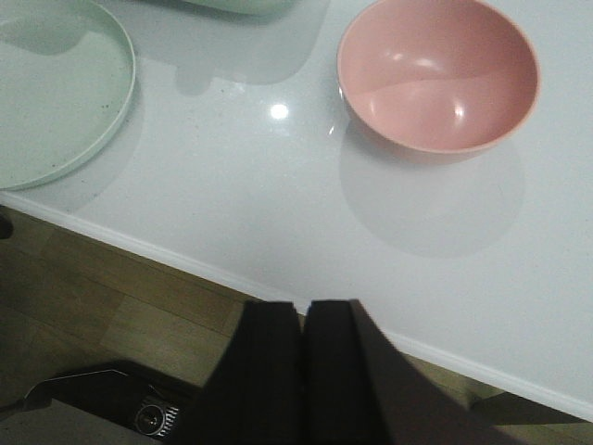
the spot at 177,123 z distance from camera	36 centimetres
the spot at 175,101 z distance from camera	37 centimetres
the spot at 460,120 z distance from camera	35 centimetres
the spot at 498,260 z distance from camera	32 centimetres
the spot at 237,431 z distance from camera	7 centimetres
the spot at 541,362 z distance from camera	29 centimetres
